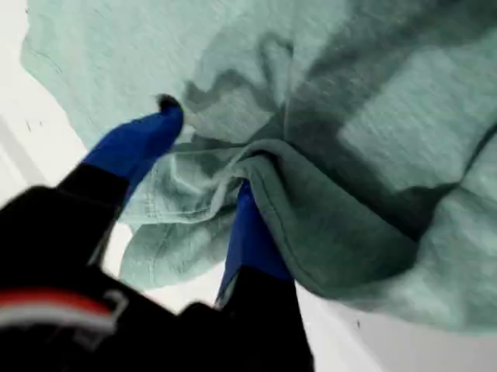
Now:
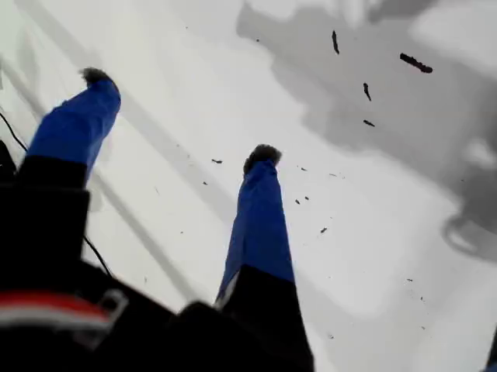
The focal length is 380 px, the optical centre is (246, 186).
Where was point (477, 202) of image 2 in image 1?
out of view
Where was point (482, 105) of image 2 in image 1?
out of view
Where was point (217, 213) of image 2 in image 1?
out of view
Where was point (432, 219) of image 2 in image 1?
out of view
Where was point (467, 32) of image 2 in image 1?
out of view
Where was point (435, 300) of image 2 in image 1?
out of view
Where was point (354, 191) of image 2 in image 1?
out of view
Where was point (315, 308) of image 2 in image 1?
out of view
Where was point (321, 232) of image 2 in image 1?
out of view
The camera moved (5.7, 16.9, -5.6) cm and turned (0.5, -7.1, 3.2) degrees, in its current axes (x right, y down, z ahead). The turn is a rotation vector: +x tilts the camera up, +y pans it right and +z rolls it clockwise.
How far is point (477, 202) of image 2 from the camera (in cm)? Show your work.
In image 1: out of view, so can't triangulate
Estimated depth: about 17.5 cm
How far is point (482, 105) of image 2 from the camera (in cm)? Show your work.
In image 1: out of view, so can't triangulate
Estimated depth: about 15.7 cm
